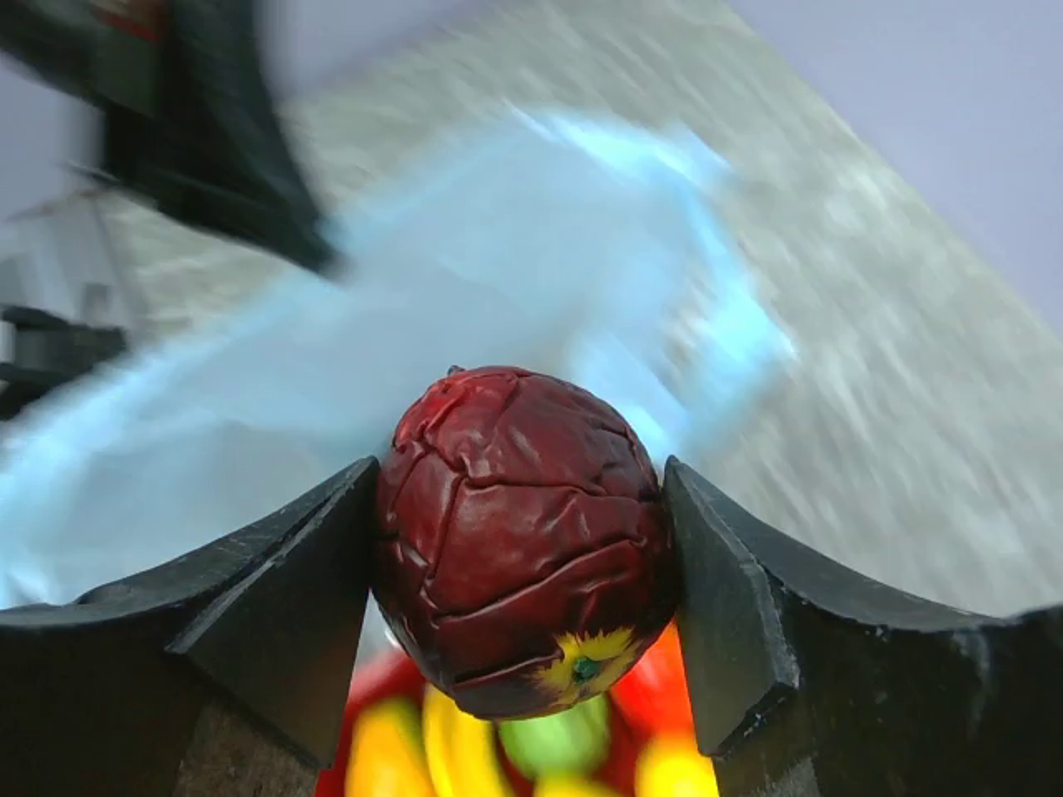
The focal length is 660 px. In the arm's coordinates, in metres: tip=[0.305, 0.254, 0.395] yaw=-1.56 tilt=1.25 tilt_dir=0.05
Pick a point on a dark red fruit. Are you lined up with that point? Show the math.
Dark red fruit: at (524, 532)
Spot straight below the gripper: (520, 476)
Offset right in the picture ≈ 0.006 m
Offset up in the picture ≈ -0.019 m
Picture right, in the arm's axes = (cos(yaw), sin(yaw)) = (cos(-1.56), sin(-1.56)) = (0.011, -1.000)
Picture up, in the arm's axes = (-sin(yaw), cos(yaw)) = (1.000, 0.011)
Move = offset right * picture right + offset up * picture up = 0.006 * (0.011, -1.000) + (-0.019) * (1.000, 0.011) = (-0.019, -0.006) m
New position = tip + move = (0.305, 0.254) + (-0.019, -0.006) = (0.286, 0.248) m
Distance to move = sqrt((-0.019)^2 + (-0.006)^2) = 0.01992 m
Lined up (within 0.02 m)? 0.01992 < 0.02, so yes
